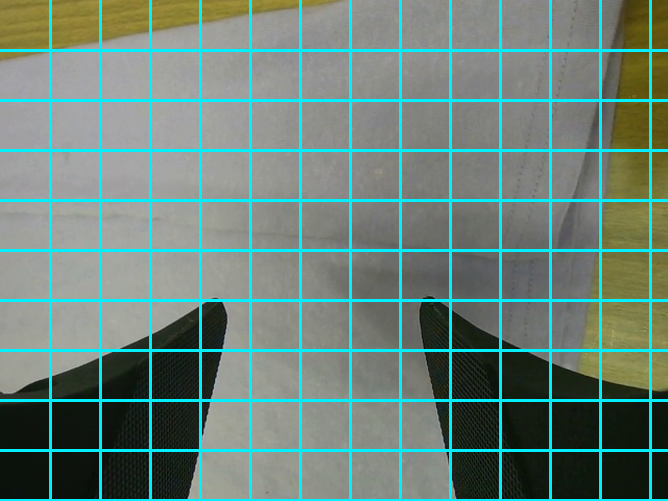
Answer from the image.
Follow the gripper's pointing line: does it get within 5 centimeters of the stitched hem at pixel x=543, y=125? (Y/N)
N

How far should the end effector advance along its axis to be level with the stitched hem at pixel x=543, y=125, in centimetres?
4.8 centimeters

